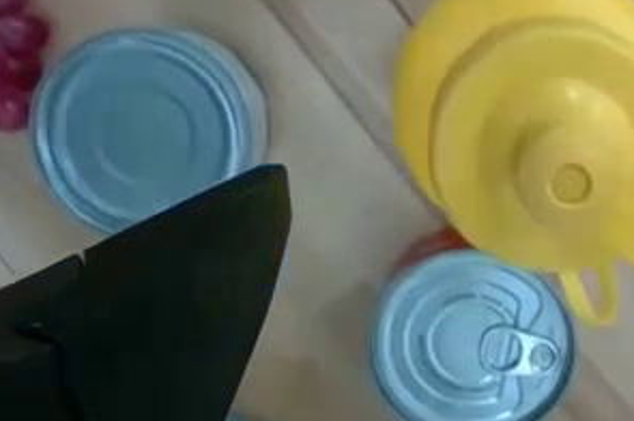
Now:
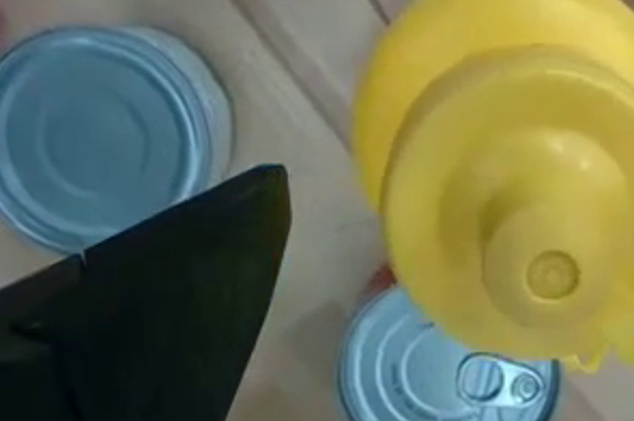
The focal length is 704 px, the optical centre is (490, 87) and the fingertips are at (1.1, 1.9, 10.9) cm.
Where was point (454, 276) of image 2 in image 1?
[491, 197]
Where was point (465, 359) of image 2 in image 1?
[487, 330]
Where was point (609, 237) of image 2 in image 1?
[615, 159]
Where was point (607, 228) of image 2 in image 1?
[613, 152]
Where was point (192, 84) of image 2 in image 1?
[234, 81]
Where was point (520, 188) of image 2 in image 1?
[542, 122]
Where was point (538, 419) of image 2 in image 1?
[555, 387]
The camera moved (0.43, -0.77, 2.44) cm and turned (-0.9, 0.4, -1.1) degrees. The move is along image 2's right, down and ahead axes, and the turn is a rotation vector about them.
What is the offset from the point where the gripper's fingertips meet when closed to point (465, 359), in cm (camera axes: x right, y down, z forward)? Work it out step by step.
In image 1: (487, 330)
Lens distortion: small
Corrected for the turn = (487, 330) rotated by (0.9, -0.4, 1.1) degrees = (478, 318)
Disparity in y = 318 - 359 = -41 px
Pixels from centre = 318 - 87 = 231 px
Depth = (focal length · move down - pixels from centre · move ahead) / disparity = (704 · (-0.77) - 231 · 2.44) / (-41) = (-542.08 - 563.64) / (-41) = -1105.72 / (-41) = 27.0 cm
Right of the camera = (x - centre x) · depth / focal length = (465 - 490) · 27.0 / 704 = -1.0 cm
Down from the camera = (y - centre y) · depth / focal length = (359 - 87) · 27.0 / 704 = 10.4 cm
Offset = (right, down, depth) - fingertips = (-1.0, 10.4, 27.0) - (1.1, 1.9, 10.9) = (-2.1, 8.5, 16.1) cm
Would closing now pinch that exact spot? no
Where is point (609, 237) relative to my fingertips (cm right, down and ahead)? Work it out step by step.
In image 1: (615, 159)
Lens distortion: small
Corrected for the turn = (615, 159) rotated by (0.9, -0.4, 1.1) degrees = (608, 150)
Disparity in y = 150 - 237 = -87 px
Pixels from centre = 150 - 87 = 63 px
Depth = (focal length · move down - pixels from centre · move ahead) / disparity = (704 · (-0.77) - 63 · 2.44) / (-87) = (-542.08 - 153.72) / (-87) = -695.8 / (-87) = 8.0 cm
Right of the camera = (x - centre x) · depth / focal length = (609 - 490) · 8.0 / 704 = 1.4 cm
Down from the camera = (y - centre y) · depth / focal length = (237 - 87) · 8.0 / 704 = 1.7 cm
Offset = (right, down, depth) - fingertips = (1.4, 1.7, 8.0) - (1.1, 1.9, 10.9) = (0.3, -0.2, -2.9) cm
Would closing now pinch that exact spot? maybe
